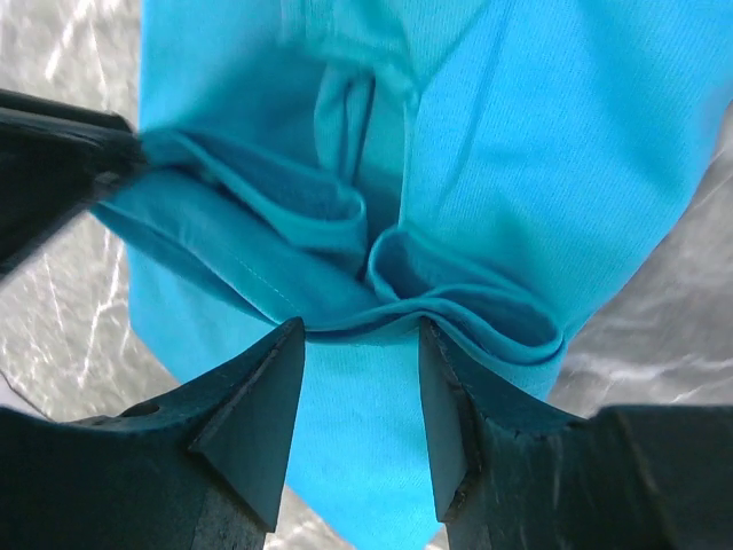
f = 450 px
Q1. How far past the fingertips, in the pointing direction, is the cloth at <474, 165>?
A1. about 3.3 cm

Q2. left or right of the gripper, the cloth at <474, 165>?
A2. right

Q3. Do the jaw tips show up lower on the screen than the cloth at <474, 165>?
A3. yes

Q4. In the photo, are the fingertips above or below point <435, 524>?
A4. above

